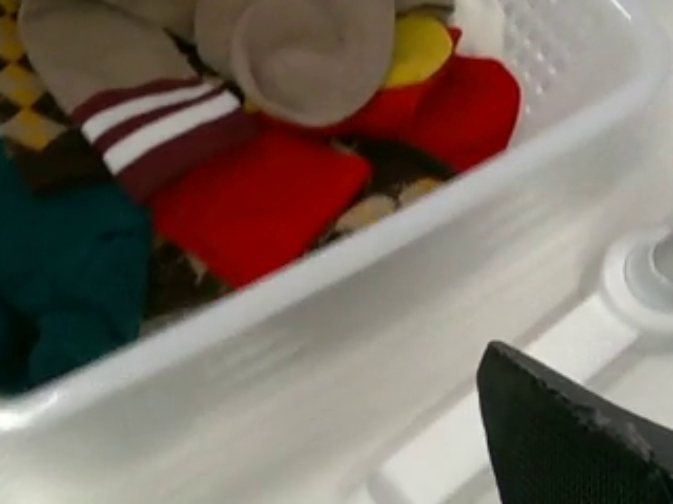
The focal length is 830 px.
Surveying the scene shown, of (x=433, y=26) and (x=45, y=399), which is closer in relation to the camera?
(x=45, y=399)

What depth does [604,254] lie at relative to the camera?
1.367ft

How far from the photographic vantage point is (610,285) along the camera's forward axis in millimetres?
406

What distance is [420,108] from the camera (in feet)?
1.326

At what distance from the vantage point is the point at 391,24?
15.70 inches

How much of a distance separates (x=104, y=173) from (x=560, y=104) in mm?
224

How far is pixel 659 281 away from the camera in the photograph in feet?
1.292

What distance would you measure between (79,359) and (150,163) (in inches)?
3.89

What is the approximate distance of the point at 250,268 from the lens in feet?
1.196

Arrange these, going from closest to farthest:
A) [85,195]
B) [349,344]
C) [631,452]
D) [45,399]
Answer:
1. [631,452]
2. [45,399]
3. [85,195]
4. [349,344]

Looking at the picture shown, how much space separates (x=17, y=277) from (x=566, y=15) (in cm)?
28.1

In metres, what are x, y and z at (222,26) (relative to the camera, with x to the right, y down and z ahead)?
(-0.058, -0.114, 0.412)

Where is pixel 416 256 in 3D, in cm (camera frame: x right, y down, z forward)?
(4.0, 0.2, 43.5)

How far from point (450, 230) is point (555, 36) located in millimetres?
108

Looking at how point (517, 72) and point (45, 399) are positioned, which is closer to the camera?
point (45, 399)

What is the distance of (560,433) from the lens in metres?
0.120

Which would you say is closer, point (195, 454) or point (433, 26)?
point (195, 454)

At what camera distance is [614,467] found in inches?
4.06

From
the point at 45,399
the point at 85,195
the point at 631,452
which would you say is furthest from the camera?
the point at 85,195

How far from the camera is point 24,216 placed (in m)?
0.357

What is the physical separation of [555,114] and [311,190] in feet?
0.435

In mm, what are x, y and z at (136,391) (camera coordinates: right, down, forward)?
(-97, 68, 393)

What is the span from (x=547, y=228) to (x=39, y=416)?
27.9 centimetres
